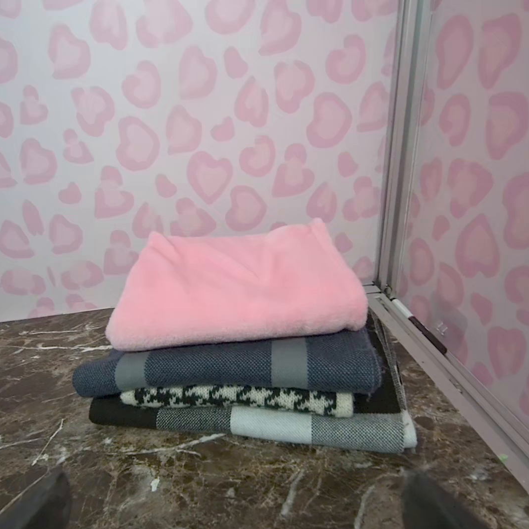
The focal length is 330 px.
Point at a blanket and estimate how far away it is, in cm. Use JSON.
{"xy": [209, 289], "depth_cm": 32.7}
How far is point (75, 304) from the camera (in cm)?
62.6
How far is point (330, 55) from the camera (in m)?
0.490
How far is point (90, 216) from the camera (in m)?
0.567
